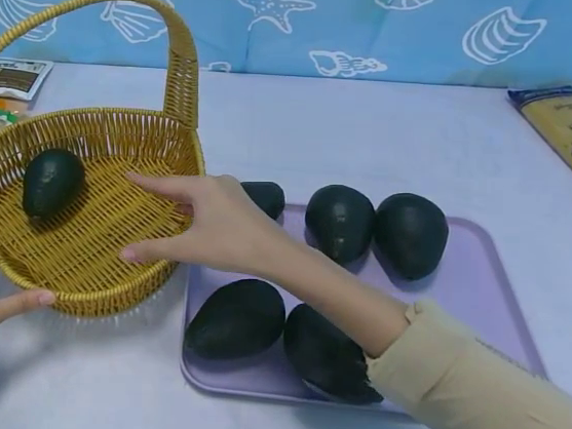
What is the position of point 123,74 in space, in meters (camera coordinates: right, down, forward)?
(-0.212, -0.207, 0.643)

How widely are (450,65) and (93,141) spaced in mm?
490

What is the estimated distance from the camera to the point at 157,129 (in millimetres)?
562

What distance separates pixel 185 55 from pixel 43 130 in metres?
0.200

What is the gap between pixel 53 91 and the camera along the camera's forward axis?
0.628 metres

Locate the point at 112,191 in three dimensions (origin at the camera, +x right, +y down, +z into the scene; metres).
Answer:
(-0.189, -0.026, 0.547)

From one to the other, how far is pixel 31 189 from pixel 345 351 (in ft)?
1.080

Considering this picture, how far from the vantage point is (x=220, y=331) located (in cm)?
44.0

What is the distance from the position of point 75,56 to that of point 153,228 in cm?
35.4

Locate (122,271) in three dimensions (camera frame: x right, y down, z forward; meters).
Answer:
(-0.159, 0.065, 0.494)

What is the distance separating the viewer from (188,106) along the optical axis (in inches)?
19.87

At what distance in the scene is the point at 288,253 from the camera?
342 mm

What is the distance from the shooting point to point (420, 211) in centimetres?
53.9

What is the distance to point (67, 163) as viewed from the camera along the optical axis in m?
0.492

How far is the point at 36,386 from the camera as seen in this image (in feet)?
1.378

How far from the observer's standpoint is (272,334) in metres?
0.456

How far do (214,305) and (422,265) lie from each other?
20.5 cm

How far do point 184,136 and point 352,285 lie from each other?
0.921 ft
